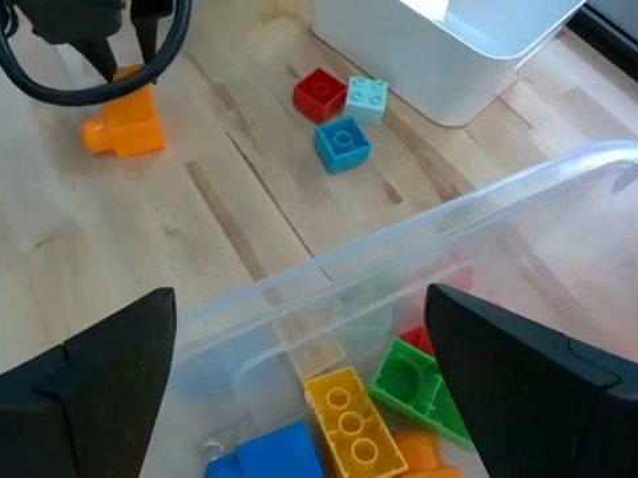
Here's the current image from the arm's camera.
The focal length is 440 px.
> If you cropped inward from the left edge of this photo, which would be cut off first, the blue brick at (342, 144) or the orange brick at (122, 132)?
the orange brick
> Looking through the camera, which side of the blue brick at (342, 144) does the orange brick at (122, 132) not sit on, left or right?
right
